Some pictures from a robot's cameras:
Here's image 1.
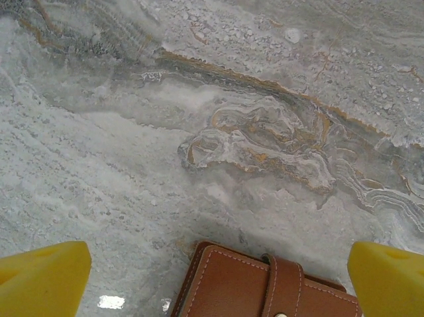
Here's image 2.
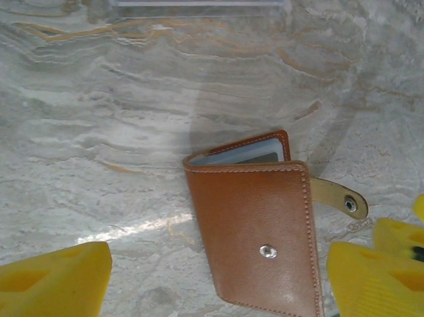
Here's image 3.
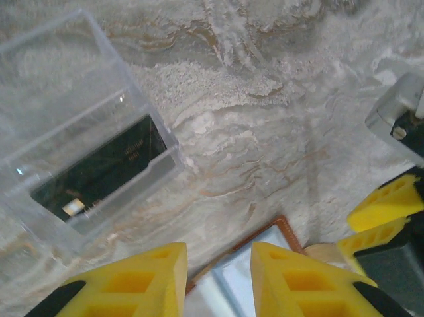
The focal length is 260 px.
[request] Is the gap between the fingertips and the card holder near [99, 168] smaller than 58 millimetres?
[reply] no
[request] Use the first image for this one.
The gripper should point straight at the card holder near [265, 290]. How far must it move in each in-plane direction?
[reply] right 26 millimetres and down 57 millimetres
